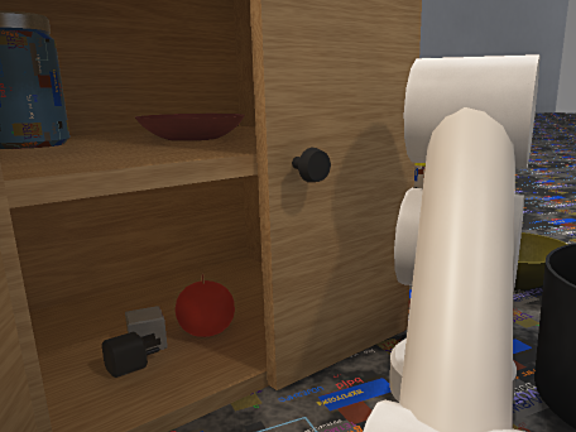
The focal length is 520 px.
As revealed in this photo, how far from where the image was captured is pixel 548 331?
41.4 cm

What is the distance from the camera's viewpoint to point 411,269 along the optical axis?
39.9cm

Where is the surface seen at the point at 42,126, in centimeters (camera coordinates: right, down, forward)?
(-22.0, -7.9, 48.9)

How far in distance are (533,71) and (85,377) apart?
442 millimetres

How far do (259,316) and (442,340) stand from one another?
0.325 meters

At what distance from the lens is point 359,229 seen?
0.486m

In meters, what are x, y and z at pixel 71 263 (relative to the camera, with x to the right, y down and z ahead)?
(-0.258, 0.057, 0.636)

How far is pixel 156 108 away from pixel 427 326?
49.2 cm

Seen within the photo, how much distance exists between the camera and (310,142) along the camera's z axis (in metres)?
0.431

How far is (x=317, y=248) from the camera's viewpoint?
1.500 ft

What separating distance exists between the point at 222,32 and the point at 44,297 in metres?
0.402

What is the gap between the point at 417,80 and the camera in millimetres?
386

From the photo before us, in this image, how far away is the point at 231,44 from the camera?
28.35 inches

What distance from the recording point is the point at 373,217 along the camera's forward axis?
496mm
